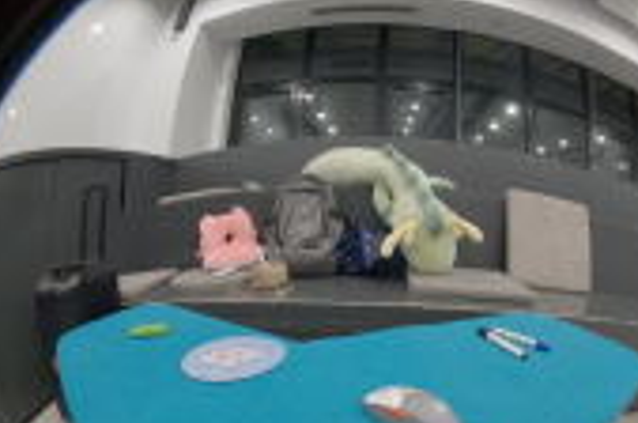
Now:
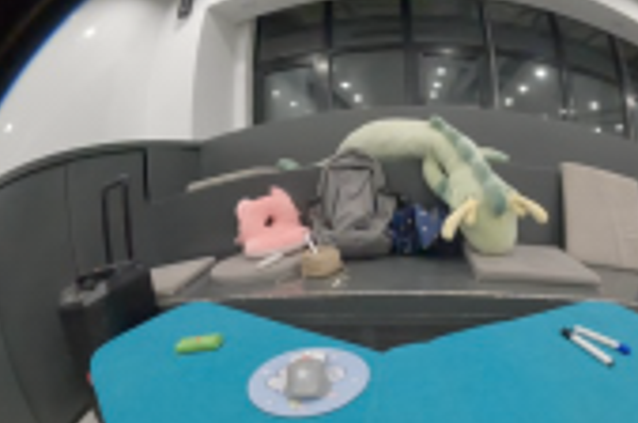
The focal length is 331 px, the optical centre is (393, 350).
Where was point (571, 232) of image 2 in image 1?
[514, 255]
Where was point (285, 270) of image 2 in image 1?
[236, 281]
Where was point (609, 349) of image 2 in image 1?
[526, 346]
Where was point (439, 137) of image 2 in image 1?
[389, 164]
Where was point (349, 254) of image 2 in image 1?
[296, 271]
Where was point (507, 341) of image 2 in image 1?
[422, 338]
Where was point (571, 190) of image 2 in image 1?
[515, 215]
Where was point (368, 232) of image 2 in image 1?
[315, 251]
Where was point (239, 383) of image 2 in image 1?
[176, 359]
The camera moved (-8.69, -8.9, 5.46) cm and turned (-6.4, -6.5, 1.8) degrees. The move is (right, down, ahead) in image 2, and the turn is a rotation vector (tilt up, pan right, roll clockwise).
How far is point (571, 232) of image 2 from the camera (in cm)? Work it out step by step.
In image 1: (514, 255)
Lens distortion: too large to triangulate
Estimated depth ~ 122.0 cm
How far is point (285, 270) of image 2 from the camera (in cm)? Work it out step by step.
In image 1: (236, 281)
Lens distortion: too large to triangulate
Estimated depth ~ 109.8 cm
